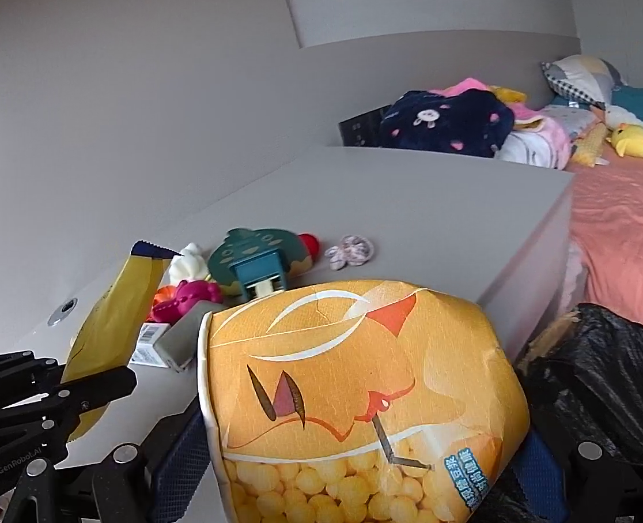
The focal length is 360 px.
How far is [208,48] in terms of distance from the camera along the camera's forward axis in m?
0.50

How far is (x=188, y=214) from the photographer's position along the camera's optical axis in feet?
1.89

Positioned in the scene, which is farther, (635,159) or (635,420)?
(635,159)

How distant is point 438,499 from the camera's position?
6.9cm

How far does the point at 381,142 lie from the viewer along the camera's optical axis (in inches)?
28.71

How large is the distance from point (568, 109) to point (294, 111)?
1.40 m

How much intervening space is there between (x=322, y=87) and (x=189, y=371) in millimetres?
610

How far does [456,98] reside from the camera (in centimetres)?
61.6

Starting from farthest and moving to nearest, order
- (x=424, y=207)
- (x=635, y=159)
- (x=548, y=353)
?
1. (x=635, y=159)
2. (x=424, y=207)
3. (x=548, y=353)

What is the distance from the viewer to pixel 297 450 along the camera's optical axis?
3.24 inches

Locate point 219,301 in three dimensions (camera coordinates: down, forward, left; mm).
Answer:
(33, 291, 87)

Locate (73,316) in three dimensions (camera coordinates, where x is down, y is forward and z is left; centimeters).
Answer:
(7.0, 41.2, 36.0)

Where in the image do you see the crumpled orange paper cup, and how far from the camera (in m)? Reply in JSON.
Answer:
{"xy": [358, 416], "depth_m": 0.084}

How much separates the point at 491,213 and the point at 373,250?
0.421 ft

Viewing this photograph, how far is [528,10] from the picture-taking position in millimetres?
1154

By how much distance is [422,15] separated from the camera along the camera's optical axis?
772 millimetres

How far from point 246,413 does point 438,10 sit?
1.12 m

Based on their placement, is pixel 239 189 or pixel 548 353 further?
pixel 239 189
